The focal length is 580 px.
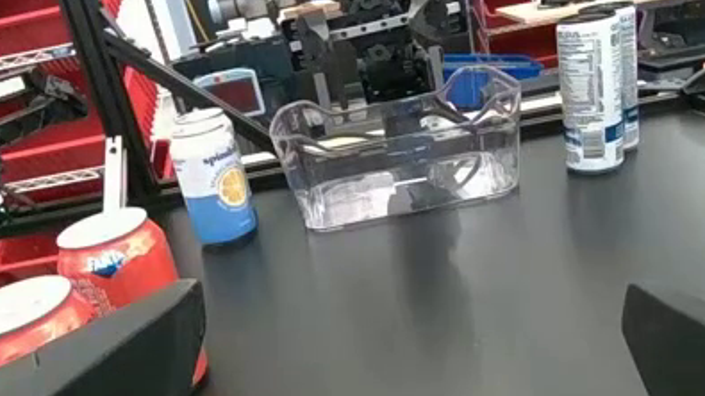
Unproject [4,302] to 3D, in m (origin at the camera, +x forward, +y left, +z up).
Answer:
(0.282, 0.170, -0.051)

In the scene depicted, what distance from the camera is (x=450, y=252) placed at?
19.94 inches

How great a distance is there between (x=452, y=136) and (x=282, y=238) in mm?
203

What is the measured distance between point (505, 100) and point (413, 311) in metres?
0.247

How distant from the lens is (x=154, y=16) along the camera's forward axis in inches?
80.31

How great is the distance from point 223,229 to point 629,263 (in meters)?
0.382

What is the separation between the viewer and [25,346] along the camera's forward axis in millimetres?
259

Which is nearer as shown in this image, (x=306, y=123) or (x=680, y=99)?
(x=306, y=123)

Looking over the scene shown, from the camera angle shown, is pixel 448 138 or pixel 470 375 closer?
pixel 470 375

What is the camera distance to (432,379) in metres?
0.357

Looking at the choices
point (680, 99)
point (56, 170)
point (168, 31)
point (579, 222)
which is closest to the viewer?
point (579, 222)

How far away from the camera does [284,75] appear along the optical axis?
8.921 ft

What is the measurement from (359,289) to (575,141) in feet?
0.928

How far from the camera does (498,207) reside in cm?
56.9

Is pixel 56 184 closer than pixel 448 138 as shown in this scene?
No

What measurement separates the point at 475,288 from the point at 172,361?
37.3 cm

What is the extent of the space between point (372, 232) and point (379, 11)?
218 millimetres

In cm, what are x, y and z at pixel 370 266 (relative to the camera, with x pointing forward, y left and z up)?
(51.2, -1.6, -6.1)

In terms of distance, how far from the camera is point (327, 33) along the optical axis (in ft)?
1.773

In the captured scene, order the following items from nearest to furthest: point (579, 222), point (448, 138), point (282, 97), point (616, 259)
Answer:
point (616, 259) < point (579, 222) < point (448, 138) < point (282, 97)

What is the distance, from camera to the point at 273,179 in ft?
2.514

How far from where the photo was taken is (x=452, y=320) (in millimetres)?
411

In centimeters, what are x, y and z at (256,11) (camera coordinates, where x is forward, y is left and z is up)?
(268.4, 44.6, 86.5)
